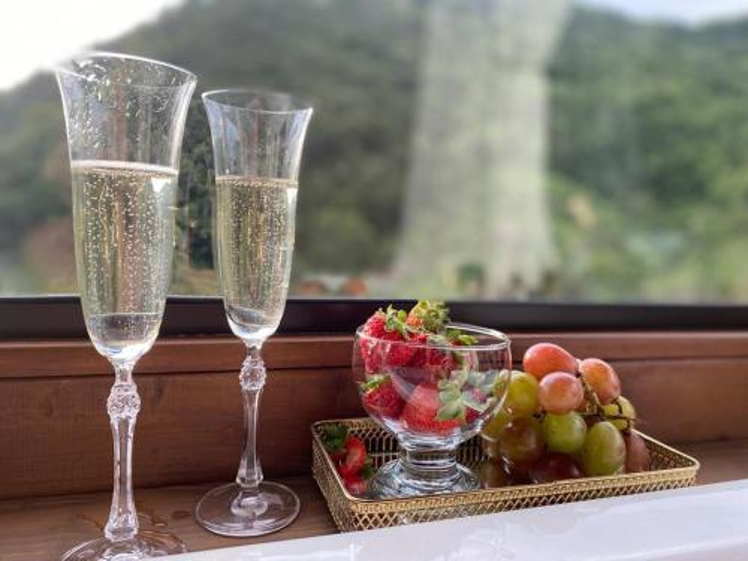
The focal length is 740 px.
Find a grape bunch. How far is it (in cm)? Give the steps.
Pixel: (561, 422)
Endpoints: (482, 436), (635, 410)
Apparent size = √((635 − 482)² + (436 − 410)²) = 155 px
Actual size ≈ 9.1 cm
Depth = focal length × actual size ÷ apparent size = 740 × 9.1 ÷ 155 = 43.4 cm
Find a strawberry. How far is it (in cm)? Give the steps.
Pixel: (380, 338)
Endpoints: (379, 371), (392, 308)
Apparent size = √((392 − 379)² + (371 − 308)²) = 64 px
Actual size ≈ 3.5 cm
Depth = focal length × actual size ÷ apparent size = 740 × 3.5 ÷ 64 = 40.5 cm
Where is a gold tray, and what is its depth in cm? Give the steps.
Pixel: (479, 500)
Endpoints: (320, 485), (694, 479)
Apparent size = √((694 − 320)² + (485 − 479)²) = 374 px
Actual size ≈ 20.5 cm
Depth = focal length × actual size ÷ apparent size = 740 × 20.5 ÷ 374 = 40.6 cm
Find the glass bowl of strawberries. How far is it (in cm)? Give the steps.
Pixel: (428, 392)
Endpoints: (424, 494), (431, 302)
Apparent size = √((431 − 424)² + (494 − 302)²) = 192 px
Actual size ≈ 10.4 cm
Depth = focal length × actual size ÷ apparent size = 740 × 10.4 ÷ 192 = 40.1 cm
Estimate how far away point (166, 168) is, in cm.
36.0
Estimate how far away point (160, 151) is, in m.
0.358
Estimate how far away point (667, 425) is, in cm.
55.6
